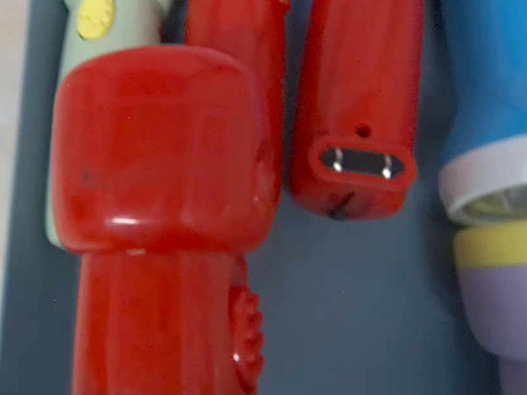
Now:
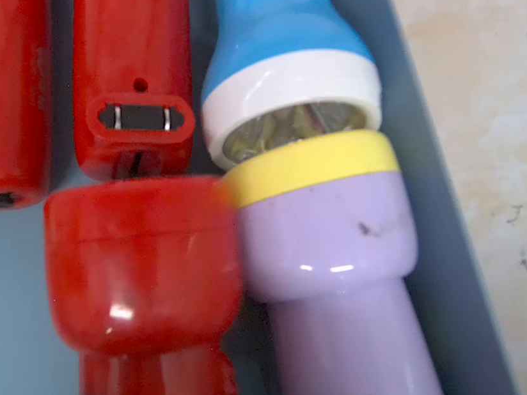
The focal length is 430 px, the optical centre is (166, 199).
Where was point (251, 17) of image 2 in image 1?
[523, 82]
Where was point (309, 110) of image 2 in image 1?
out of view
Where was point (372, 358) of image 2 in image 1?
out of view
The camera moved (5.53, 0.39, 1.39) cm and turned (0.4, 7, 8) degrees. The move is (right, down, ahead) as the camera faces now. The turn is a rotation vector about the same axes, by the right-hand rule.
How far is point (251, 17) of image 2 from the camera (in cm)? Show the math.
Match in image 1: (523, 82)
Lens distortion: small, but non-square pixels can throw off triangulation
Depth by eye ≈ 11.5 cm
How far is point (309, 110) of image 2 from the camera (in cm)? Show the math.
Match in image 1: out of view, so can't triangulate
Depth by eye ≈ 10.5 cm
